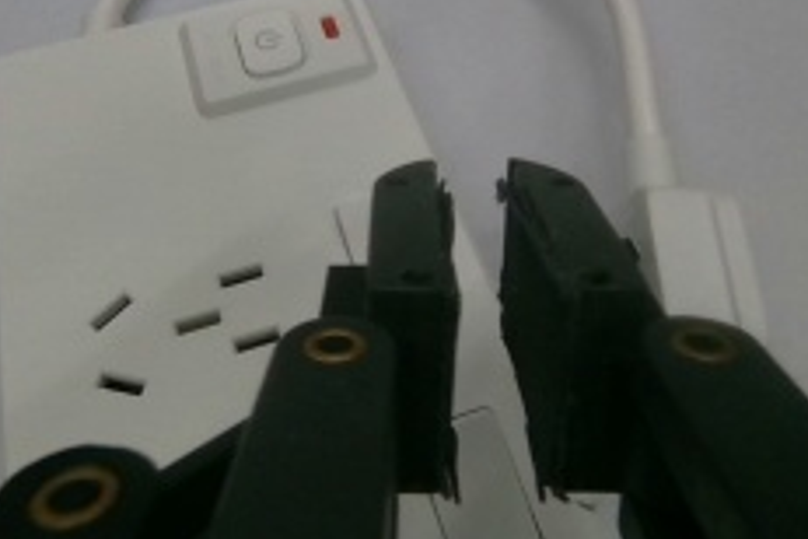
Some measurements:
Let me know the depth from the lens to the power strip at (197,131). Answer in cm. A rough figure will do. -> 16 cm
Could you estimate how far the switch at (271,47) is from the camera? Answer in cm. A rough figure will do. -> 16 cm
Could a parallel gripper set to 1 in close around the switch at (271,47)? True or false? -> true
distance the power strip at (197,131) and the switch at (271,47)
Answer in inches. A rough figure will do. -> 1 in
